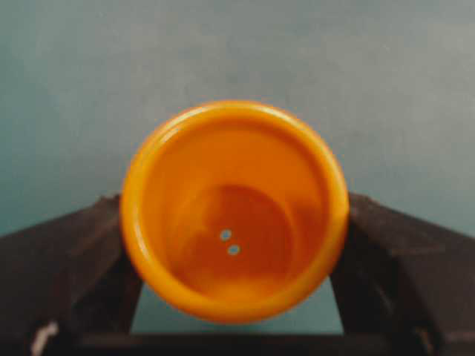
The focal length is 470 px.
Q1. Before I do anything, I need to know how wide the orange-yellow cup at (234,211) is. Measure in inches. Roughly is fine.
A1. about 2 in

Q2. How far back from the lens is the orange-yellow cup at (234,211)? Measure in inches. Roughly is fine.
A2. about 6 in

